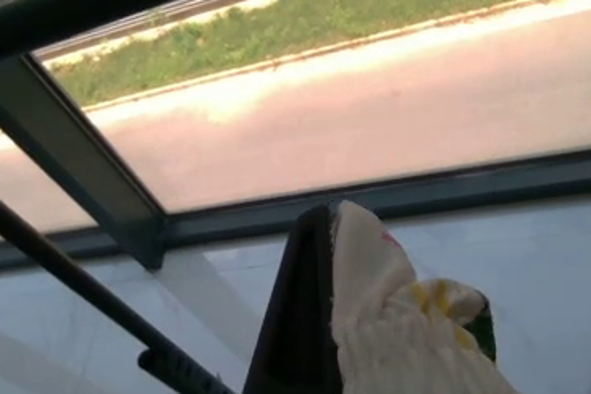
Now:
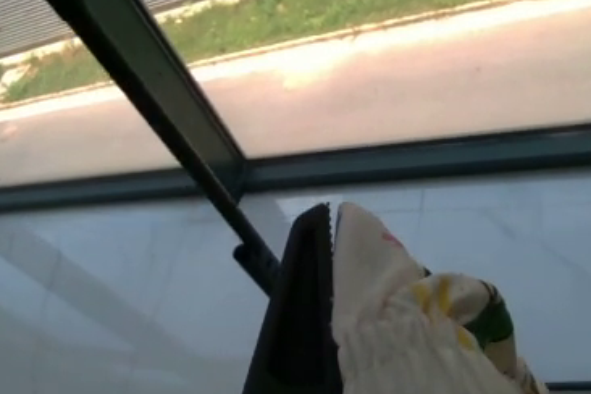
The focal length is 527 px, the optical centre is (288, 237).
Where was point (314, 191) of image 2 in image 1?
[242, 243]
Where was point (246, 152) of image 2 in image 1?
[166, 207]
